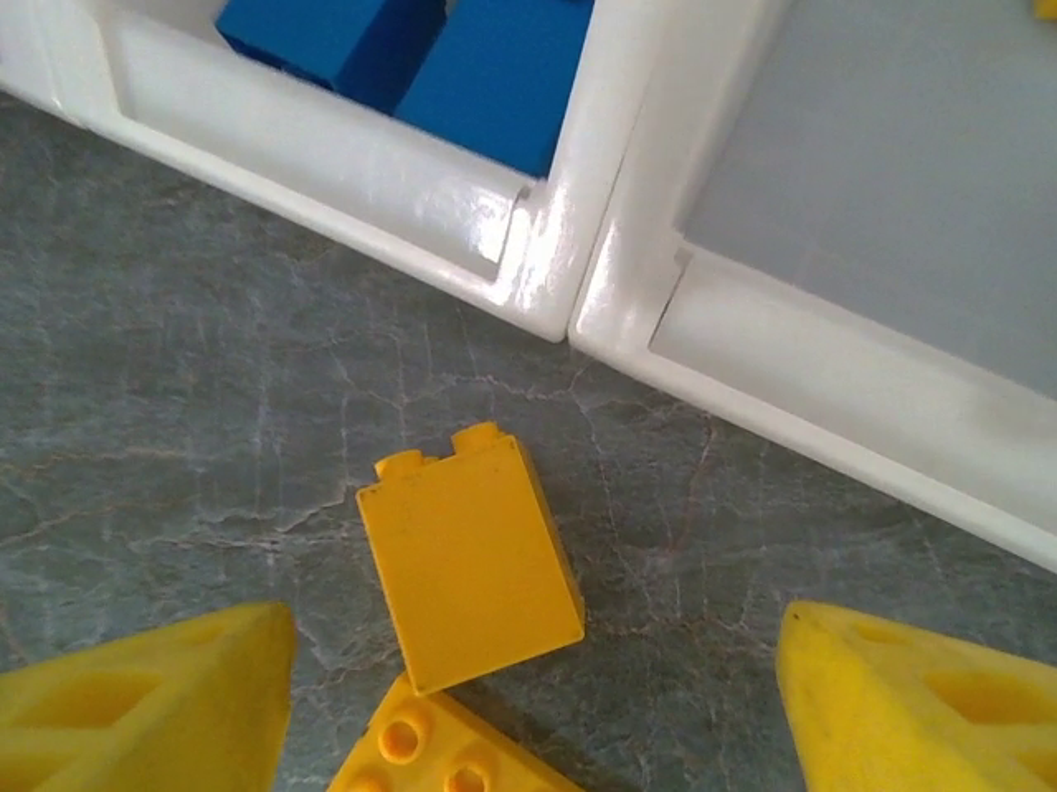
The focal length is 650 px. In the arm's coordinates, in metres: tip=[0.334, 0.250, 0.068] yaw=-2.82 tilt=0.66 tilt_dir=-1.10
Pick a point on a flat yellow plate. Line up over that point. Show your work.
Flat yellow plate: at (433, 751)
Where the gripper would land: (550, 614)
Gap right in the picture ≈ -0.026 m
Gap up in the picture ≈ -0.030 m
Picture right, in the arm's axes = (cos(yaw), sin(yaw)) = (cos(-2.82), sin(-2.82)) = (-0.949, -0.316)
Picture up, in the arm's axes = (-sin(yaw), cos(yaw)) = (0.316, -0.949)
Move = gap right * picture right + gap up * picture up = -0.026 * (-0.949, -0.316) + (-0.030) * (0.316, -0.949) = (0.015, 0.037) m
Target = tip + move = (0.334, 0.250) + (0.015, 0.037) = (0.349, 0.287) m
Distance to move = sqrt(0.015^2 + 0.037^2) = 0.040 m
Lined up before the move (within 0.02 m)? 0.040 >= 0.02, so no
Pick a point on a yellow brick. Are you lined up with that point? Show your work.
Yellow brick: at (471, 570)
Where the gripper would land: (550, 614)
Gap right in the picture ≈ -0.015 m
Gap up in the picture ≈ 0.007 m
Picture right, in the arm's axes = (cos(yaw), sin(yaw)) = (cos(-2.82), sin(-2.82)) = (-0.949, -0.316)
Picture up, in the arm's axes = (-sin(yaw), cos(yaw)) = (0.316, -0.949)
Move = gap right * picture right + gap up * picture up = -0.015 * (-0.949, -0.316) + 0.007 * (0.316, -0.949) = (0.016, -0.002) m
Target = tip + move = (0.334, 0.250) + (0.016, -0.002) = (0.350, 0.248) m
Distance to move = sqrt(0.016^2 + (-0.002)^2) = 0.016 m
Lined up (within 0.02 m)? 0.016 < 0.02, so yes
